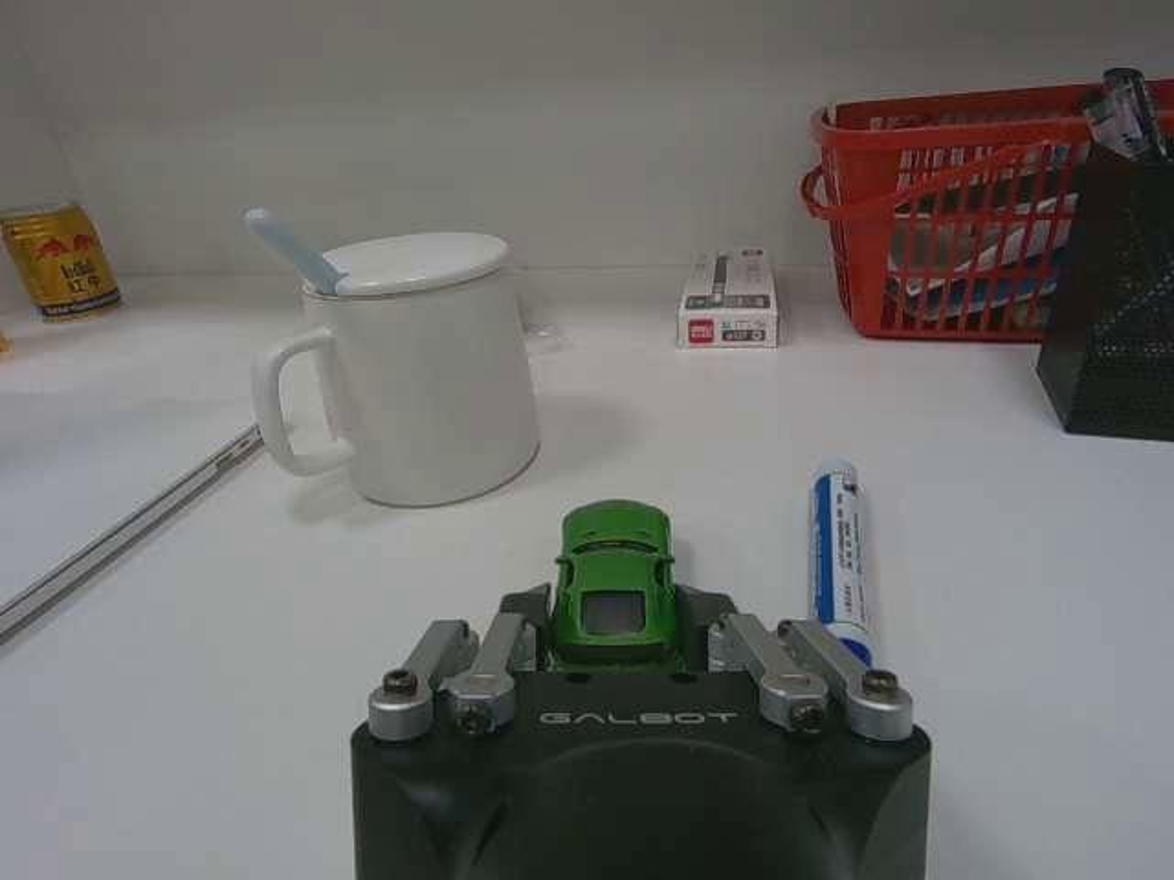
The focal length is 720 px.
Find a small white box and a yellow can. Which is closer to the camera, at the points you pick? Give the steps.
Small white box: pixel (730, 305), depth: about 42.3 cm
Yellow can: pixel (57, 259), depth: about 58.0 cm
Compare the depths: 42.3 < 58.0
Closer to the camera: small white box
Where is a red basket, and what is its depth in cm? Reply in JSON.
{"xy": [974, 213], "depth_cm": 35.5}
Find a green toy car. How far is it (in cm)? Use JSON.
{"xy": [615, 582], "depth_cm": 18.7}
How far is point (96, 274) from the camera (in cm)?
60.3
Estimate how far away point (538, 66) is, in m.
0.541
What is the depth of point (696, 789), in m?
0.098
